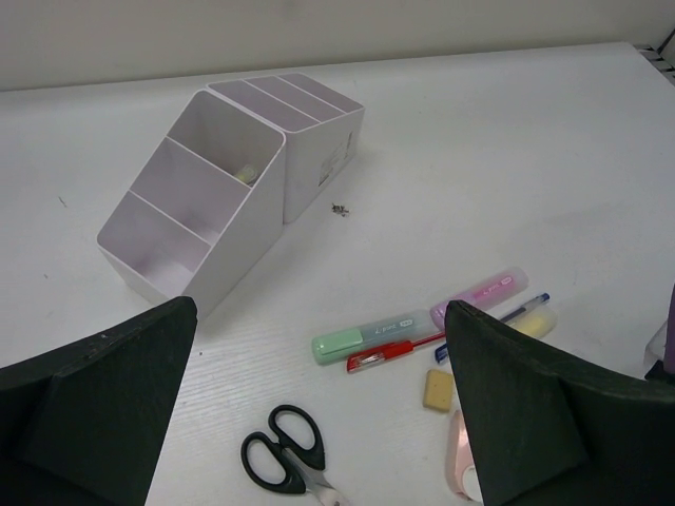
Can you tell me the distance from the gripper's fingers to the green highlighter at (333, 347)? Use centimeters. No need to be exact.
23 centimeters
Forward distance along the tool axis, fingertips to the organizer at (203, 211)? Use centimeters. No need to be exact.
21 centimeters
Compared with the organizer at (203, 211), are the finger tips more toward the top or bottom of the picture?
bottom
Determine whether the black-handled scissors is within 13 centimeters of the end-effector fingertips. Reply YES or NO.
NO
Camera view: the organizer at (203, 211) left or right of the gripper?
left
